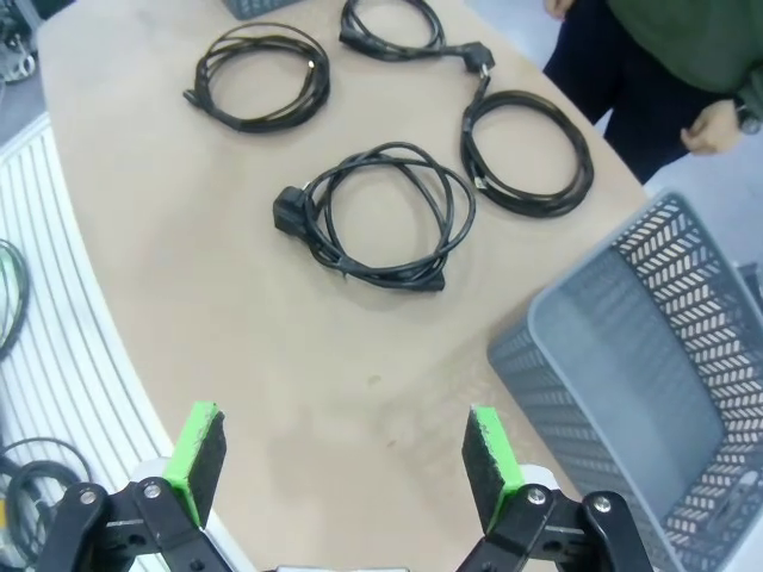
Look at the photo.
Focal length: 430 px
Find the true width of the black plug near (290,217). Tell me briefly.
Width-wise, the black plug near (290,217) comes in at 3.0 centimeters.
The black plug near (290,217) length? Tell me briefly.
The physical length of the black plug near (290,217) comes to roughly 4.6 centimeters.
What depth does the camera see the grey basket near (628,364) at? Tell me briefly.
The grey basket near (628,364) is at a depth of 39.9 centimeters.
